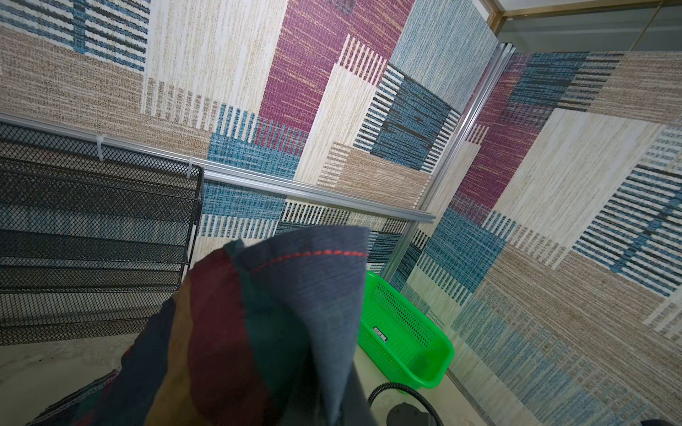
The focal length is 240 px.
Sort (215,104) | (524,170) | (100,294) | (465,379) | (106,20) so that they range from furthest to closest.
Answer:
1. (465,379)
2. (524,170)
3. (100,294)
4. (215,104)
5. (106,20)

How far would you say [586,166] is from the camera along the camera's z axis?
59.3 centimetres

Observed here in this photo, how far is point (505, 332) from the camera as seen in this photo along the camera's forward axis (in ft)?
2.28

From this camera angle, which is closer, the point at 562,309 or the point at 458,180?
the point at 562,309

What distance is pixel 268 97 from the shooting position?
516mm

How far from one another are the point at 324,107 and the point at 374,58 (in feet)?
0.54

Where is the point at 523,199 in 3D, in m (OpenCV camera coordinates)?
(0.569, -0.018, 0.689)

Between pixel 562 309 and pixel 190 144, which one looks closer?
pixel 190 144

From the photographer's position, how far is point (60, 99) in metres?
0.38

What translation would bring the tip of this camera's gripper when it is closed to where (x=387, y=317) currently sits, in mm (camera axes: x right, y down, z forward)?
(227, 343, 803)

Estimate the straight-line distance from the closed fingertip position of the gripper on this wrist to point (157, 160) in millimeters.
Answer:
476

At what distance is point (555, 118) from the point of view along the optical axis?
649 millimetres

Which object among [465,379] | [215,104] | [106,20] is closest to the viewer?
[106,20]

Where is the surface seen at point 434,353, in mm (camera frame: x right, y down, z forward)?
(348, 449, 773)

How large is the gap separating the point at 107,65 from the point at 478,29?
881mm

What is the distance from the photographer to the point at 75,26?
0.35 m

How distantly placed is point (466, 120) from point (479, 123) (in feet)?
0.14

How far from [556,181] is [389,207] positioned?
0.44m

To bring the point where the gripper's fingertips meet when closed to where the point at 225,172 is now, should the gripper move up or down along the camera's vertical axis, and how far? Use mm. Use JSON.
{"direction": "up", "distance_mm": 115}

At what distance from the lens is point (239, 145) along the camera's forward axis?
1.771ft

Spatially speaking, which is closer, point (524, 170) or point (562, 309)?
point (562, 309)

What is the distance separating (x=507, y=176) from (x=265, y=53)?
0.75 metres

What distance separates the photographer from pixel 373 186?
0.79 metres

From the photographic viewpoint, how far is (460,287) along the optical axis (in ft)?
2.67

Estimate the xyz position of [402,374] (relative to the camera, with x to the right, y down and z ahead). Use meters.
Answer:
(0.195, 0.408, 0.614)

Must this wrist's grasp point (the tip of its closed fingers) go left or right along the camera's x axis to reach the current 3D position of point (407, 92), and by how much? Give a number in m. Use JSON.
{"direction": "right", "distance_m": 0.227}

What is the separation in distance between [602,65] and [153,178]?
105.2cm
